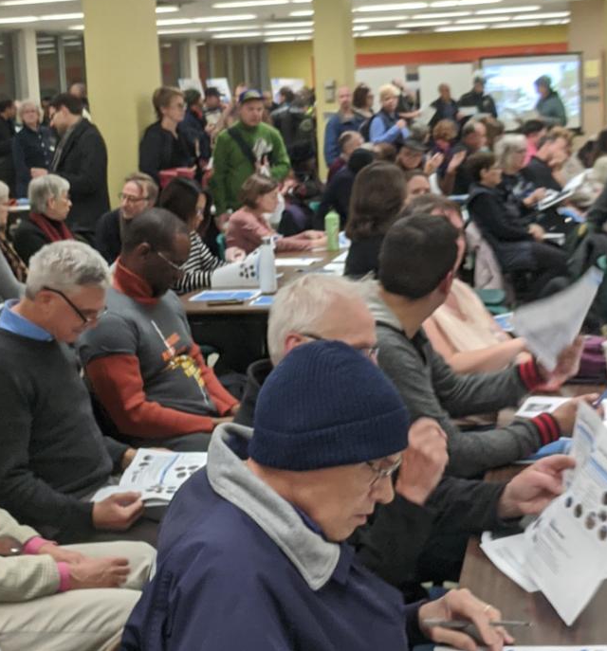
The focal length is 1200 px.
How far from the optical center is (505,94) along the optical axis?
62.8 feet

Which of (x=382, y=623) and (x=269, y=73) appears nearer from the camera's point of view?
(x=382, y=623)

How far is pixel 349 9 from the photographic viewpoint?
1482 cm

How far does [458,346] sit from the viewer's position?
3621 millimetres

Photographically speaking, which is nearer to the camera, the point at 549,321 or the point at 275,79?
the point at 549,321

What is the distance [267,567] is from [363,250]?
3365 millimetres

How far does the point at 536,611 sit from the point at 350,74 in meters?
13.7

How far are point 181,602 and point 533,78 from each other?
18816mm

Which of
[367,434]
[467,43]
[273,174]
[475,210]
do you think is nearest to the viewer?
[367,434]

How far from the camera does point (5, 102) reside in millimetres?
12175

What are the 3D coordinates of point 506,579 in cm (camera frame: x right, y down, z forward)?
(34, 43, 198)

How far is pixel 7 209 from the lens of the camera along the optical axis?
19.0ft

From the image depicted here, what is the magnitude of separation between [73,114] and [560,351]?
6.88m

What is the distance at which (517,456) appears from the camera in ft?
8.64

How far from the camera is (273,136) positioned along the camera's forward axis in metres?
9.32

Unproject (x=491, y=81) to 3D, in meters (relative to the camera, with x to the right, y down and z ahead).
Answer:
(2.99, -3.87, 19.18)

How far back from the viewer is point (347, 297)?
2269mm

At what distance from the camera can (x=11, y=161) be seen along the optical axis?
37.9ft

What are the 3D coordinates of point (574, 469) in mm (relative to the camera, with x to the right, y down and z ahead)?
(445, 237, 1945)

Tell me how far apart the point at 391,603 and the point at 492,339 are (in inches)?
90.6

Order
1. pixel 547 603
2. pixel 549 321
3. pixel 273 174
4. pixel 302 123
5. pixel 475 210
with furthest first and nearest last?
pixel 302 123 > pixel 273 174 > pixel 475 210 > pixel 549 321 > pixel 547 603

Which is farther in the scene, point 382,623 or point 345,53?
point 345,53

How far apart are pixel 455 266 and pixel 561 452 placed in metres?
0.49
